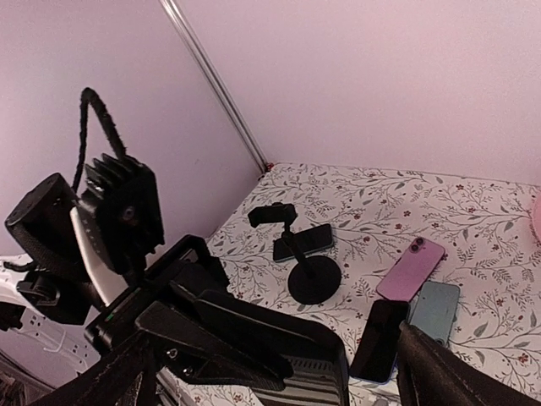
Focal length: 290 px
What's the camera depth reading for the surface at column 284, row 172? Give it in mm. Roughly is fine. 923 mm
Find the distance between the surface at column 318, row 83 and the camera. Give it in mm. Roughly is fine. 654 mm
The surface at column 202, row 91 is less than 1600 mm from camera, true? yes
